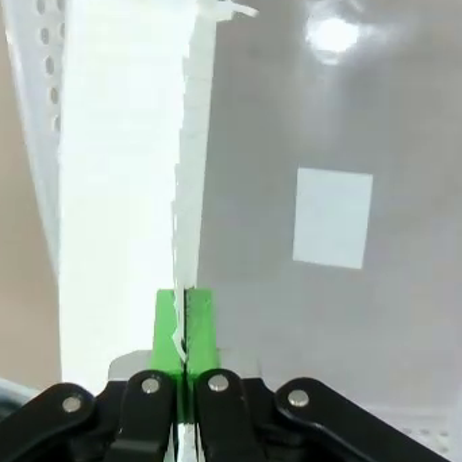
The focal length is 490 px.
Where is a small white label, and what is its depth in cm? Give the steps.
Pixel: (332, 215)
Opposite edges: (294, 215), (368, 222)
Size in pixels = sqrt((368 - 294)**2 + (222 - 215)**2) = 74 px
Real size ~ 3.6 cm
Depth = focal length * real size / size in pixels = 490 * 3.6 / 74 = 23.8 cm
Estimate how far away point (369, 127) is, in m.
0.208
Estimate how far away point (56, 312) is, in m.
0.327
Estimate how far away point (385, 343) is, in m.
0.244
